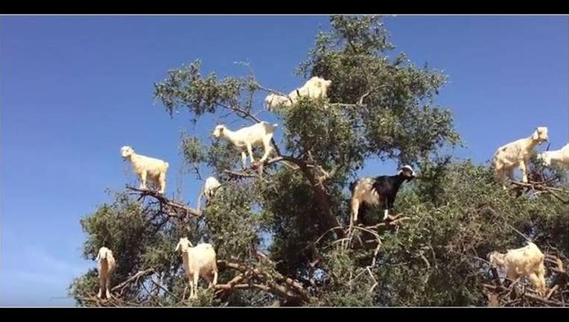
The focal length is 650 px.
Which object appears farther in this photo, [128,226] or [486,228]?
[128,226]

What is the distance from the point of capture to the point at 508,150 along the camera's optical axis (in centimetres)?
689

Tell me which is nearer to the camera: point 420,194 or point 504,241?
point 504,241

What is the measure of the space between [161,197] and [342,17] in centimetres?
291

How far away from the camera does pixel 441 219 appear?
20.5 feet

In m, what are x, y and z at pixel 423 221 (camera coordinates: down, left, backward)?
(0.58, -1.35, -6.30)

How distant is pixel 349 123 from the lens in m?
6.93

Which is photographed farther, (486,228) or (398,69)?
(398,69)

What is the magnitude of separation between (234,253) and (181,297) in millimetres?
694

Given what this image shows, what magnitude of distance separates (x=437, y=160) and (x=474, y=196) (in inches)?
36.7

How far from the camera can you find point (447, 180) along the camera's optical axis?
728 cm

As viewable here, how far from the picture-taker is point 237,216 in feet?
21.9

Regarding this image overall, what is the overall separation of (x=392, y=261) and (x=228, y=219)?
5.74ft

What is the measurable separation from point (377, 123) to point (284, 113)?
3.71ft

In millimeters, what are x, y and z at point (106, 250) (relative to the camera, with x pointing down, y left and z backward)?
(916, 1828, -6660)

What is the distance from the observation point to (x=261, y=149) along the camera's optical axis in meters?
7.28

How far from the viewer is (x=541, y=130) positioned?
640 centimetres

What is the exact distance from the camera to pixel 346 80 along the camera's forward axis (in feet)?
24.9

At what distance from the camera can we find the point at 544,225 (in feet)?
23.1

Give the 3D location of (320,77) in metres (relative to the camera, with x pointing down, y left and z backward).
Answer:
(-0.98, -0.43, -7.65)

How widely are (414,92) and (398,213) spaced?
1.45 m
